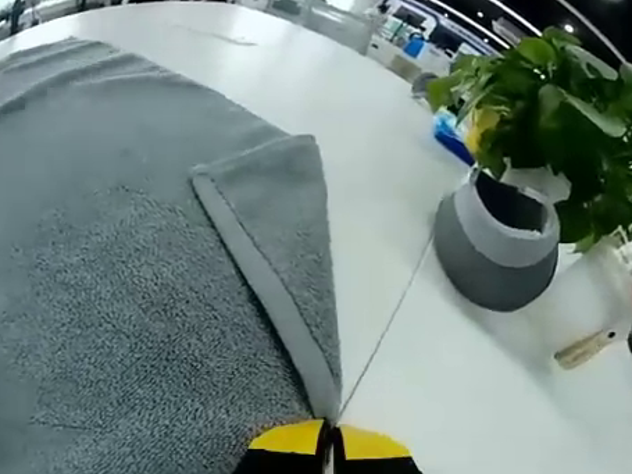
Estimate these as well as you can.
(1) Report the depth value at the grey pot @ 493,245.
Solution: I'd say 18.9 centimeters.
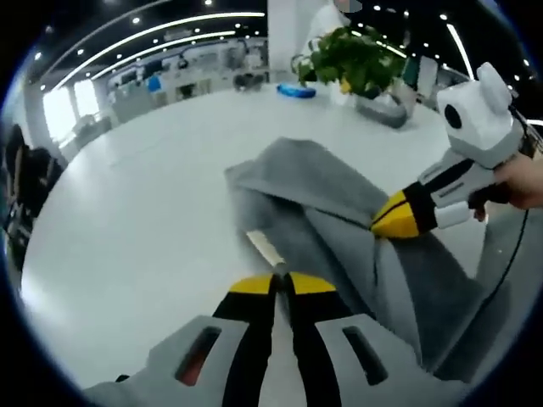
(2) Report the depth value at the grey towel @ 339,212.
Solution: I'd say 16.6 centimeters.
